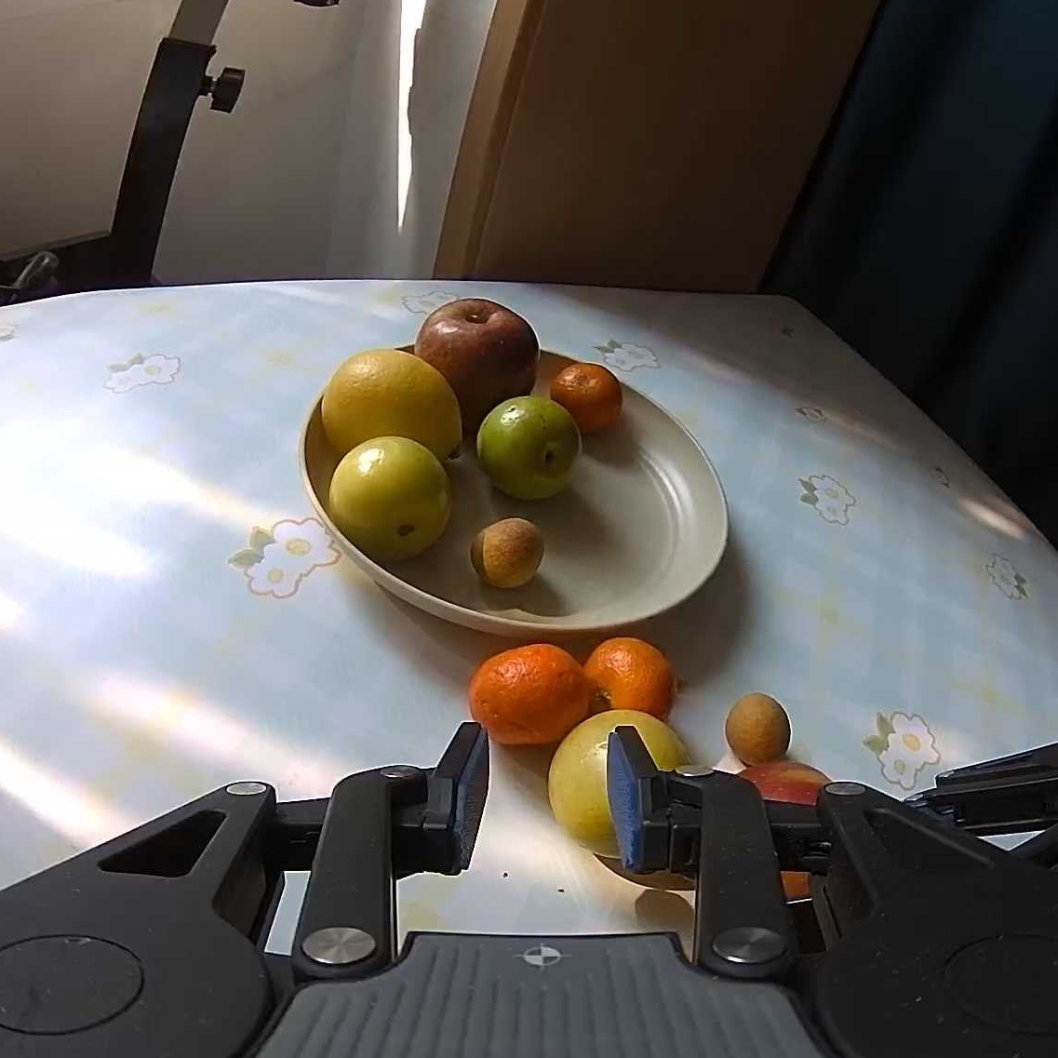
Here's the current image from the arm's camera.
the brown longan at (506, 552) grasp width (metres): 0.029
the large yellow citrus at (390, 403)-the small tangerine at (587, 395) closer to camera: large yellow citrus
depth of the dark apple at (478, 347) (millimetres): 306
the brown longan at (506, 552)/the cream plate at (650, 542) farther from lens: cream plate
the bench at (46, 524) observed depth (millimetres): 242
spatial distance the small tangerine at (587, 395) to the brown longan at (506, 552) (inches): 4.9
